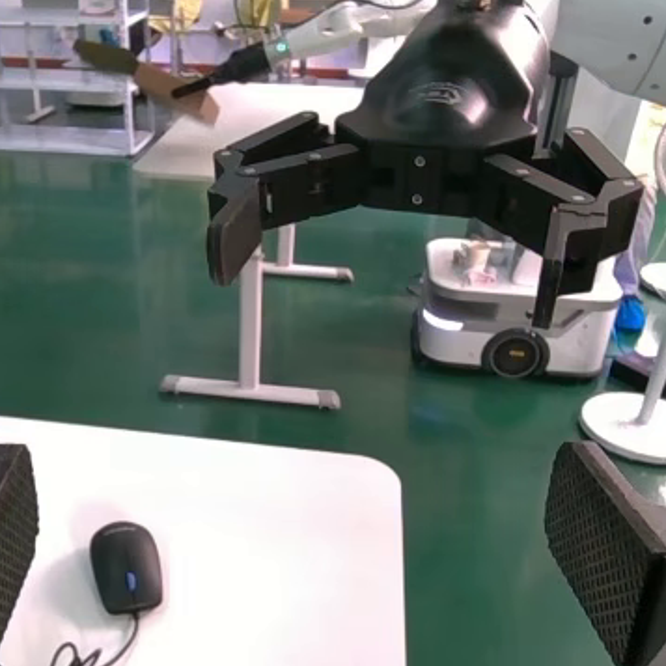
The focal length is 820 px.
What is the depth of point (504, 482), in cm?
163.7
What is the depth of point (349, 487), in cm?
78.6
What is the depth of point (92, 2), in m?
3.872
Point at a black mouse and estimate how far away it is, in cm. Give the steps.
Pixel: (125, 566)
Edge pixels: (117, 523), (135, 613)
Size in pixels = sqrt((135 - 117)**2 + (613 - 523)**2) = 92 px
Actual size ~ 7.4 cm
Distance = focal length * actual size / size in pixels = 820 * 7.4 / 92 = 66.0 cm
